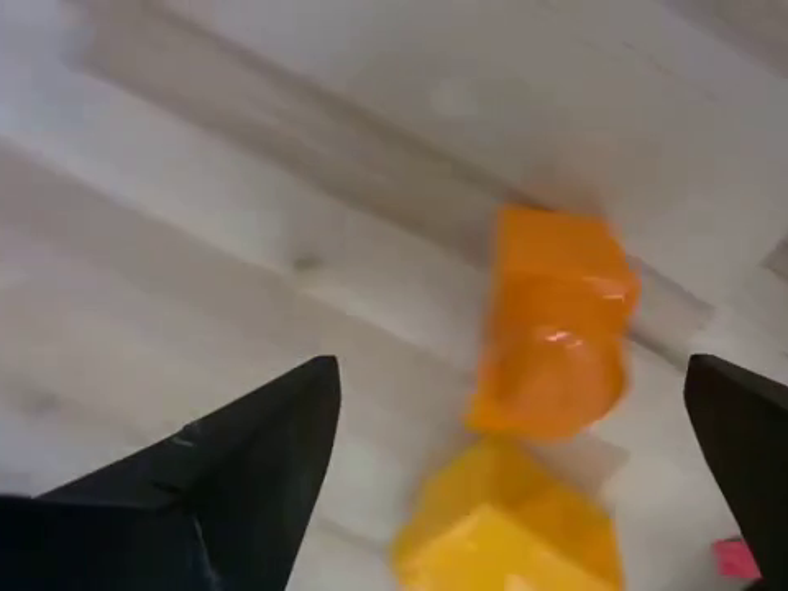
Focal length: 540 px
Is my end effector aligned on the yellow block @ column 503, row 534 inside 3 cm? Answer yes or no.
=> no
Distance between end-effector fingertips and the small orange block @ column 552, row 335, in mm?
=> roughly 11 mm
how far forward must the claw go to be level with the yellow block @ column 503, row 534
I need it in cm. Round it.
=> roughly 3 cm
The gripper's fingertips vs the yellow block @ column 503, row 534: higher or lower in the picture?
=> higher
